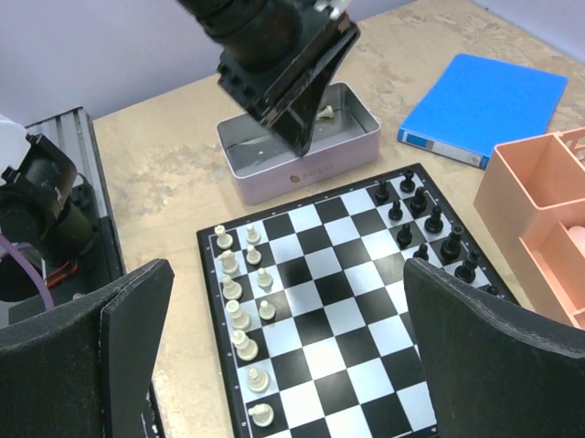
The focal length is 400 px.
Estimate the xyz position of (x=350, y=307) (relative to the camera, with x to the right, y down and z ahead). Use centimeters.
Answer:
(5.6, 8.6, 38.5)

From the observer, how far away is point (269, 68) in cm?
27.7

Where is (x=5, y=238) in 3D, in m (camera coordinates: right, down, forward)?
(-0.288, 0.020, 0.392)

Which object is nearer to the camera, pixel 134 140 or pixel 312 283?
pixel 312 283

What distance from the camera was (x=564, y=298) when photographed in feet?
1.189

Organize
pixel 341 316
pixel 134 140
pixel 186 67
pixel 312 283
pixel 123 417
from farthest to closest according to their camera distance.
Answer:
pixel 186 67, pixel 134 140, pixel 312 283, pixel 341 316, pixel 123 417

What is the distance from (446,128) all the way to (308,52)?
0.306 meters

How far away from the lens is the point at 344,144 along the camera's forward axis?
1.562 feet

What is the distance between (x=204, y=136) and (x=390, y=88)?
28.9 centimetres

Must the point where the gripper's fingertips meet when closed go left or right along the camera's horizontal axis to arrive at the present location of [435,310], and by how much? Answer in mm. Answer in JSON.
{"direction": "right", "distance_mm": 45}

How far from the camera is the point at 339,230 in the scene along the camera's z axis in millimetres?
440

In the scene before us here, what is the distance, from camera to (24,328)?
0.267 ft

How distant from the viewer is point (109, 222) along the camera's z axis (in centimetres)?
50.6

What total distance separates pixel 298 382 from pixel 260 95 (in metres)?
0.244

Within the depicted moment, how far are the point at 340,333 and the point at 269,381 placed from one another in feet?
0.257

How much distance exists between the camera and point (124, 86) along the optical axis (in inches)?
26.40

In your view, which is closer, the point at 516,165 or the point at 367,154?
the point at 516,165

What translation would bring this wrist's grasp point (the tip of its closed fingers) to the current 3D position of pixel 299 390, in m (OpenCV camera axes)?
(0.008, 0.133, 0.196)

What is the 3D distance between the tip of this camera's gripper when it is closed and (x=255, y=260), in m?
0.280

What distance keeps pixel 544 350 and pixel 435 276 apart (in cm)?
5.3

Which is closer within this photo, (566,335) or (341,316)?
(566,335)

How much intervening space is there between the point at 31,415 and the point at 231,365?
0.314 meters

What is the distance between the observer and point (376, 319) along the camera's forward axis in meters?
0.374

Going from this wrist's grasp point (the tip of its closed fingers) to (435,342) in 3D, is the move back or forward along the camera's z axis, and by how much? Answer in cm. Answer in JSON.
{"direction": "back", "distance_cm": 3.3}

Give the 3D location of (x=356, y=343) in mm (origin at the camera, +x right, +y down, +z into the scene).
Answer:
(58, 115, 363)

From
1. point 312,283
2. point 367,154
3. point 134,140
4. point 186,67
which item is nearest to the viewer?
point 312,283

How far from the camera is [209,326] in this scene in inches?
16.06
